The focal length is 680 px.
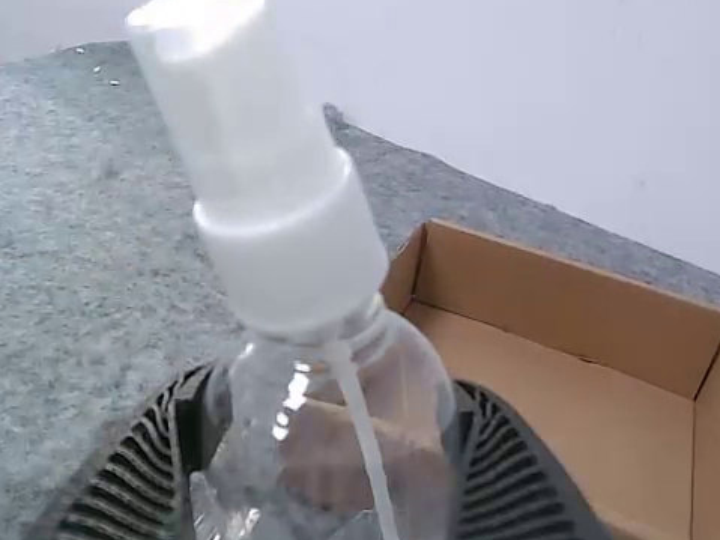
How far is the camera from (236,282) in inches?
3.85

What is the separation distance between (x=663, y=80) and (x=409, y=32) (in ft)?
0.640

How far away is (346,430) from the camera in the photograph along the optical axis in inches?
4.13

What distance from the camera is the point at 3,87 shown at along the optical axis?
591mm

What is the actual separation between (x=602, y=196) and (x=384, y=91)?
0.200 meters

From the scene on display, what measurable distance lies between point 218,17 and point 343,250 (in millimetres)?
35

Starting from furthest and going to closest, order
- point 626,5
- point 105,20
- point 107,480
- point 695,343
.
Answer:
point 105,20
point 626,5
point 695,343
point 107,480

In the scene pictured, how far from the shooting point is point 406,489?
0.359 ft

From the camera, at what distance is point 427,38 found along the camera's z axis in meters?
0.521

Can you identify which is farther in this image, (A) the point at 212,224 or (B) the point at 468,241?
(B) the point at 468,241

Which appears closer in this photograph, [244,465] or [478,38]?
[244,465]

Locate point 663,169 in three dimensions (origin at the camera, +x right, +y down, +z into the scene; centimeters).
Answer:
(20.3, -6.7, 45.2)

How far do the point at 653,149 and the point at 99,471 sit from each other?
43.8 centimetres

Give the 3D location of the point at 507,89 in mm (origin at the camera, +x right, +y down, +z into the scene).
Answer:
(109, -133, 497)

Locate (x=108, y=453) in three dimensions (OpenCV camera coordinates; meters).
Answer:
(-0.036, 0.026, 0.099)

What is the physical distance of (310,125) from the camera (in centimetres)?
9.0

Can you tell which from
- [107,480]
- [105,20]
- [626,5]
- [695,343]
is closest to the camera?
[107,480]

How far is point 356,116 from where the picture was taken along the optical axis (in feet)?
1.953

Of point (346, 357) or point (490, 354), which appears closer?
point (346, 357)

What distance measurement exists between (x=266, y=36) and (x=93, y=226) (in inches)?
14.67

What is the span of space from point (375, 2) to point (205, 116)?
0.496 meters

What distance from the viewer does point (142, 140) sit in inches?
20.80

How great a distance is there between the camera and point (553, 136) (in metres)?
0.490
